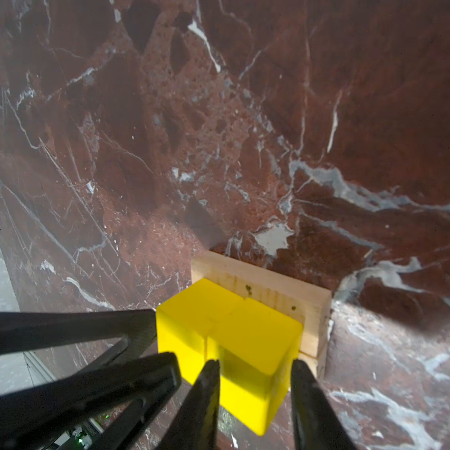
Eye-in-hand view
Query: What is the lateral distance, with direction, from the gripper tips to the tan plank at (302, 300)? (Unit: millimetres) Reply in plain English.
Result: Best guess: 22 millimeters right.
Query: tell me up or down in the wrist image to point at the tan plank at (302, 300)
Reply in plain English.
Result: Direction: up.
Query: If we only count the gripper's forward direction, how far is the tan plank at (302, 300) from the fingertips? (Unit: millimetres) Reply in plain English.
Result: I'd say 20 millimeters.
